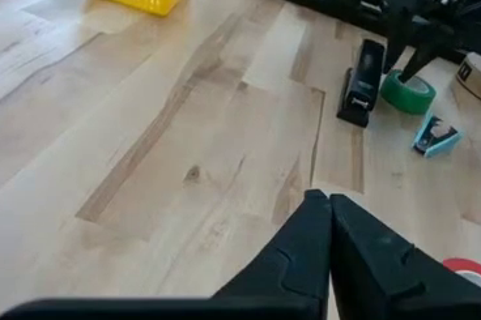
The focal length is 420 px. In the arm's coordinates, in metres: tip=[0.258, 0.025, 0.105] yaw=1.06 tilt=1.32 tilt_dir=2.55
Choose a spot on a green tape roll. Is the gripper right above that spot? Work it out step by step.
Green tape roll: at (409, 96)
Where the gripper would land: below the picture
Offset right in the picture ≈ 0.171 m
Offset up in the picture ≈ 0.349 m
Picture right, in the arm's axes = (cos(yaw), sin(yaw)) = (cos(1.06), sin(1.06)) = (0.489, 0.872)
Picture up, in the arm's axes = (-sin(yaw), cos(yaw)) = (-0.872, 0.489)
Move = offset right × picture right + offset up × picture up = 0.171 × (0.489, 0.872) + 0.349 × (-0.872, 0.489) = (-0.221, 0.320) m
New position = tip + move = (0.258, 0.025) + (-0.221, 0.320) = (0.037, 0.345) m
Distance to move = √((-0.221)² + 0.320²) = 0.389 m
Lined up (within 0.02 m)? 0.389 ≥ 0.02, so no
